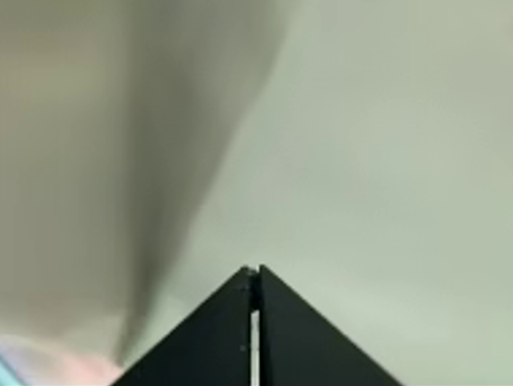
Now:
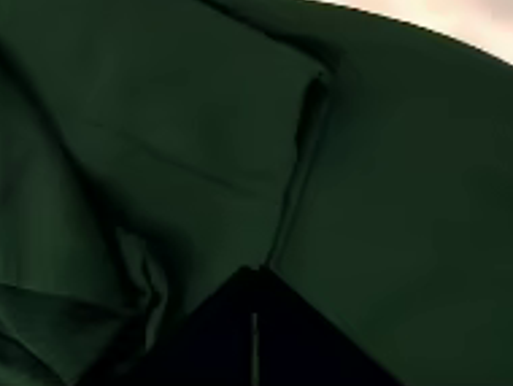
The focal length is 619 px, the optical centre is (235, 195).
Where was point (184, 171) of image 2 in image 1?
out of view
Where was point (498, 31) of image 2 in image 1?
out of view
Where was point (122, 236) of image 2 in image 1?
out of view
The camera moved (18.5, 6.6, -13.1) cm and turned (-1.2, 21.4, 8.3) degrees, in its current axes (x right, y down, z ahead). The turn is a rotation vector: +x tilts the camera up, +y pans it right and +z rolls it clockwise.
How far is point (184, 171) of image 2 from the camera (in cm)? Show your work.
Match in image 1: out of view, so can't triangulate
Estimated depth: about 34.9 cm
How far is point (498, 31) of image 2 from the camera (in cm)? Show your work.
Match in image 1: out of view, so can't triangulate
Estimated depth: about 29.1 cm
